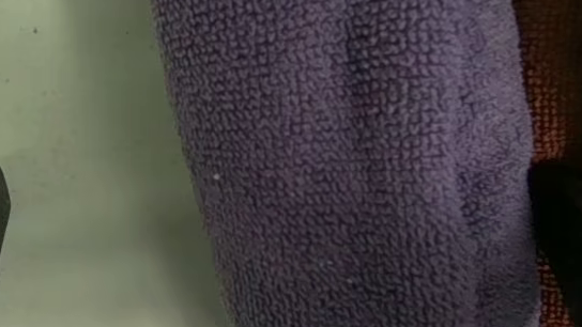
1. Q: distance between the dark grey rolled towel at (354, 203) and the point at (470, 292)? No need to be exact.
Measured point to point, the dark grey rolled towel at (354, 203) and the point at (470, 292) are 21 mm apart.
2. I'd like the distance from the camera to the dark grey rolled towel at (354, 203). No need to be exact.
Judging by eye, the dark grey rolled towel at (354, 203) is 94 mm from the camera.
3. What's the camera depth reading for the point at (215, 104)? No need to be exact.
The range from the camera to the point at (215, 104) is 93 mm.
